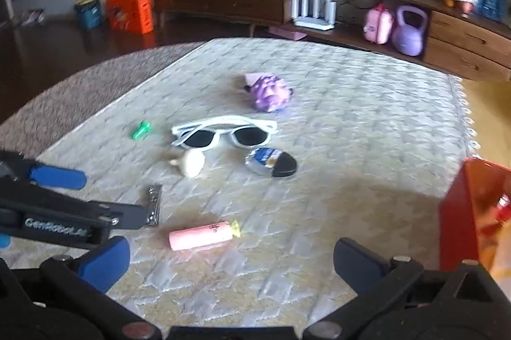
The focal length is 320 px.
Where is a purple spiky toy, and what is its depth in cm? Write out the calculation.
Location: (271, 93)
Edges: (254, 105), (285, 82)
Size in the image = sqrt((285 - 254)^2 + (105 - 82)^2) = 39 px
Physical size: about 5.1 cm
Depth = focal length * physical size / size in the image = 320 * 5.1 / 39 = 41.8 cm
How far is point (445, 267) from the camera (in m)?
0.217
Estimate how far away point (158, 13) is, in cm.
226.6
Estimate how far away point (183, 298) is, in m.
0.230
